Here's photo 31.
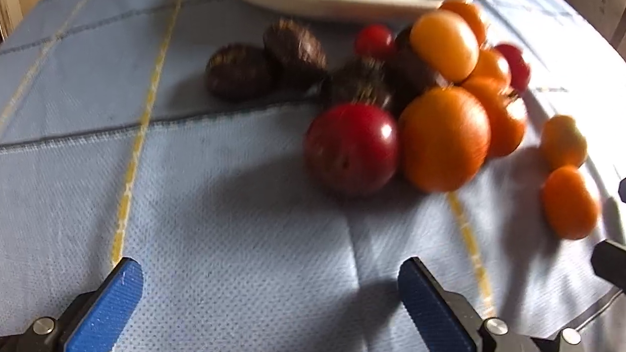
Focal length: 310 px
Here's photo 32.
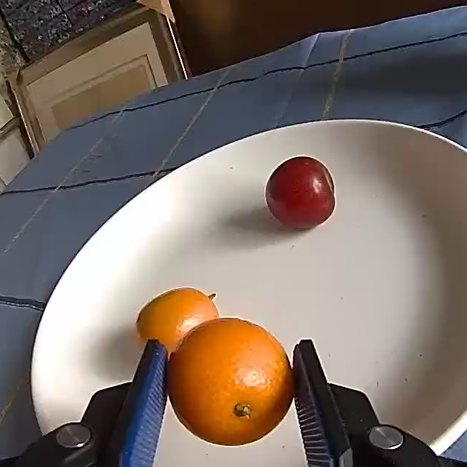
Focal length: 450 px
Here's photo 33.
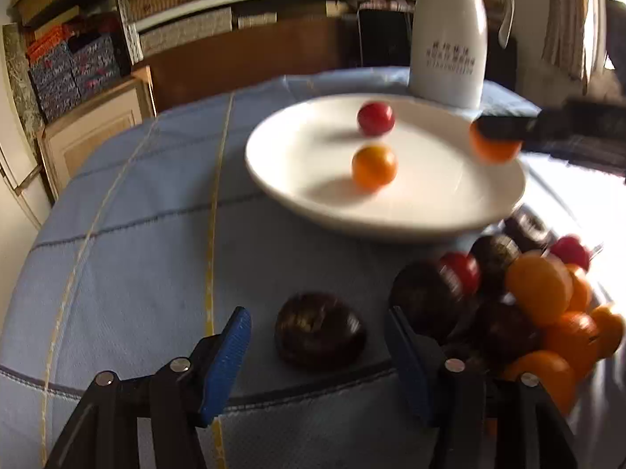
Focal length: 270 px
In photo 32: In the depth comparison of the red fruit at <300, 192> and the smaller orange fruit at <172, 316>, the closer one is the smaller orange fruit.
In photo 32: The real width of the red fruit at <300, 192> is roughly 3.9 cm.
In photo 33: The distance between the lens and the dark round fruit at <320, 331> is 12.3 cm.
